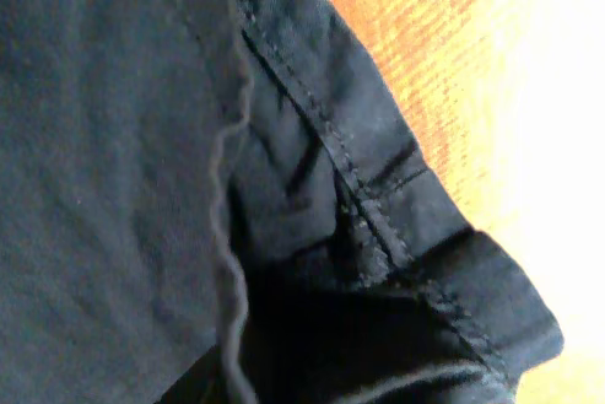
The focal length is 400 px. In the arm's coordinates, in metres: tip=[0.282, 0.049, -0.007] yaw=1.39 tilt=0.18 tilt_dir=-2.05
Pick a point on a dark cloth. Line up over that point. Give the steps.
Dark cloth: pixel (176, 202)
Where the gripper would land: (294, 351)
Gap right in the image ≈ -0.027 m
Gap up in the image ≈ 0.038 m
Image right, in the arm's axes = (cos(yaw), sin(yaw)) = (cos(1.39), sin(1.39)) = (0.180, 0.984)
Image up, in the arm's axes = (-sin(yaw), cos(yaw)) = (-0.984, 0.180)
Move = gap right * image right + gap up * image up = -0.027 * (0.180, 0.984) + 0.038 * (-0.984, 0.180) = (-0.042, -0.020) m
Goal = tip + move = (0.282, 0.049) + (-0.042, -0.020) = (0.240, 0.029) m
Distance to move = sqrt((-0.042)^2 + (-0.020)^2) = 0.047 m
Lined up already (within 0.02 m)? 0.047 >= 0.02, so no
